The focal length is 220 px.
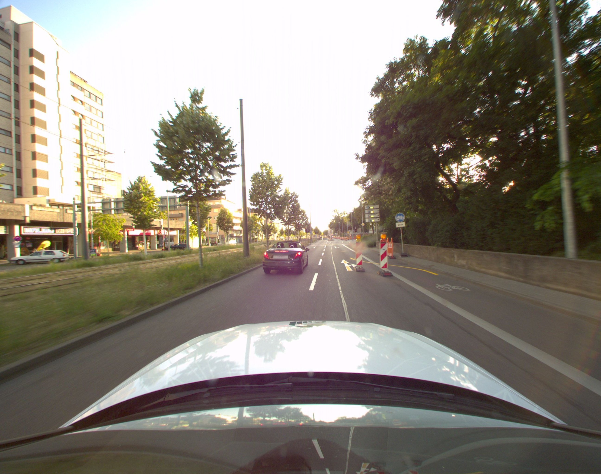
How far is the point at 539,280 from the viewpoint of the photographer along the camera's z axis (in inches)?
230

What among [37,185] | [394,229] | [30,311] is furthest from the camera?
[37,185]

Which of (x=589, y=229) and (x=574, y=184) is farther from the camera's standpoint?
(x=589, y=229)

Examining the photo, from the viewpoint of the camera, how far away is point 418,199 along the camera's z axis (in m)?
16.4

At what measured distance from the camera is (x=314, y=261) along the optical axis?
13.9m

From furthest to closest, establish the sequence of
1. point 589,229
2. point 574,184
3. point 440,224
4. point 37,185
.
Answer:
point 37,185 > point 440,224 > point 589,229 > point 574,184

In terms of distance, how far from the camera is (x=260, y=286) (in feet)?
22.8

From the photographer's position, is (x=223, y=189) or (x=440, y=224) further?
(x=440, y=224)

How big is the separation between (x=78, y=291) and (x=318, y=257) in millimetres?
12609

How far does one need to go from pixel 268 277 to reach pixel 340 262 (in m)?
5.85

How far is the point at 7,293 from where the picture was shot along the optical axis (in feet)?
21.7

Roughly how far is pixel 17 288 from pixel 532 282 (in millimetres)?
15561

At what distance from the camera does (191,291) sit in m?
5.91

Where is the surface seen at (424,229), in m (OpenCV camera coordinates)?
(8.84, -0.42, 16.63)

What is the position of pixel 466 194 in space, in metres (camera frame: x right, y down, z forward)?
(11.65, -2.96, 16.16)

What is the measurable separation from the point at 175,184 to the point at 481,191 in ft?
40.2

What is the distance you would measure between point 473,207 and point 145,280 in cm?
1331

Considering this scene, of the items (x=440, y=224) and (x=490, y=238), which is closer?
(x=490, y=238)

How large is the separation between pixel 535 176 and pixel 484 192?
2.43 meters

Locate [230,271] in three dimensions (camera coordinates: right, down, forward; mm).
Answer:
(-2915, 1399, 8796)

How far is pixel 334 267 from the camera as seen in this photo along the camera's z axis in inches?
430

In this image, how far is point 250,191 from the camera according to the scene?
62.3ft

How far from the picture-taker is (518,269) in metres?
6.49
